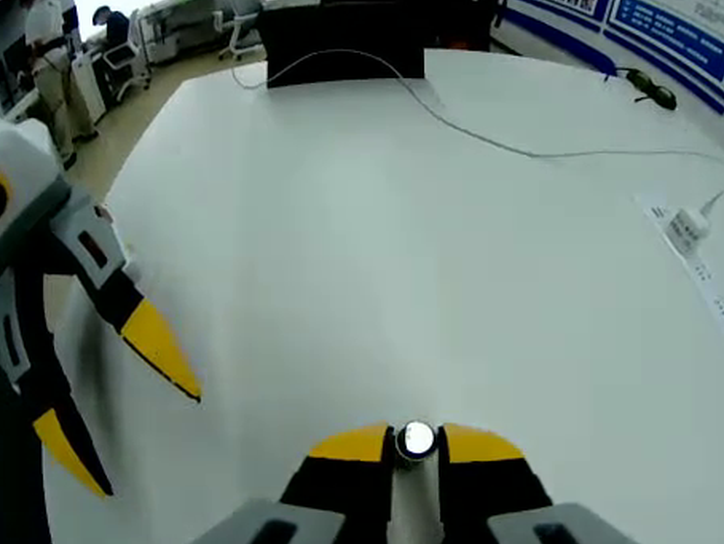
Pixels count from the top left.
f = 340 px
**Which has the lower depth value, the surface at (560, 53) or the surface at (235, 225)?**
The surface at (235, 225).

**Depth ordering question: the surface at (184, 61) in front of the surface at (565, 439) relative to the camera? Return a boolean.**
False

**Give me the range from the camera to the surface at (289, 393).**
Around 172mm.

